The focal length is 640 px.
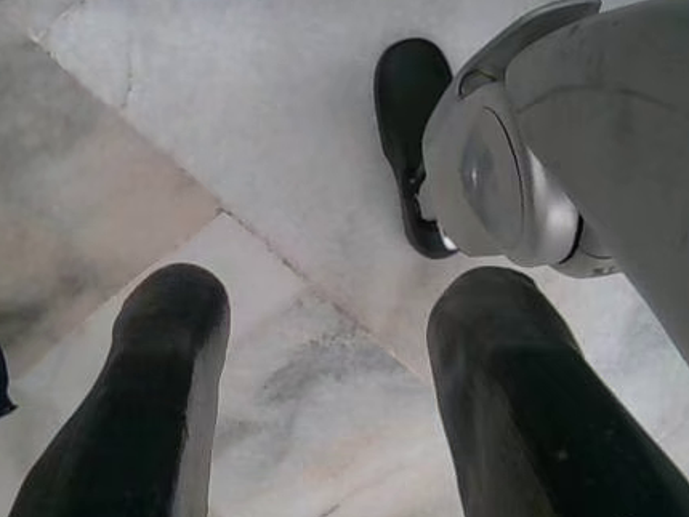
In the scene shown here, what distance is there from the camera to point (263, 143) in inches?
22.13

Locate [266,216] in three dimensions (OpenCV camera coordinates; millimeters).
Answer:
(-72, -37, 581)

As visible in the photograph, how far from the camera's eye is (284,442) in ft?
2.14

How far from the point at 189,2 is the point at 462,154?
0.33 m

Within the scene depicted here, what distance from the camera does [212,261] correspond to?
58.8 cm

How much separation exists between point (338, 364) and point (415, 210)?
178 millimetres

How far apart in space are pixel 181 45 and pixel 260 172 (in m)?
0.13

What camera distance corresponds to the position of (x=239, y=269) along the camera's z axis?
594 millimetres

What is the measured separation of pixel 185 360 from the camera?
0.248ft

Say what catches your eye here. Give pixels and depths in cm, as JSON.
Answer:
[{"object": "marble floor", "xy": [245, 92], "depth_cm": 54.9}]

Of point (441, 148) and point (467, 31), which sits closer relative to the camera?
point (441, 148)

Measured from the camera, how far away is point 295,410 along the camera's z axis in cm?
64.1

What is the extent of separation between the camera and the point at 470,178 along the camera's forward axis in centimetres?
29.3

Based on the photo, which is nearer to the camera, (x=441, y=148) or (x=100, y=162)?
(x=441, y=148)

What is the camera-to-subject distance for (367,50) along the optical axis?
0.55 m

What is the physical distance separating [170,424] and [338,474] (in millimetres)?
636

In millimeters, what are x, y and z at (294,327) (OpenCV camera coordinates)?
(-50, 67, 614)

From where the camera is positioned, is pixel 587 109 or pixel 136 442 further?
pixel 587 109
